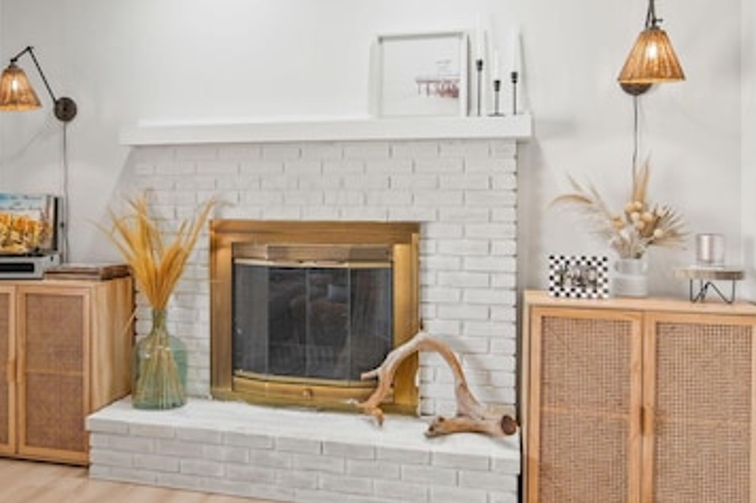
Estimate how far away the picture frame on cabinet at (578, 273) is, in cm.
308.2
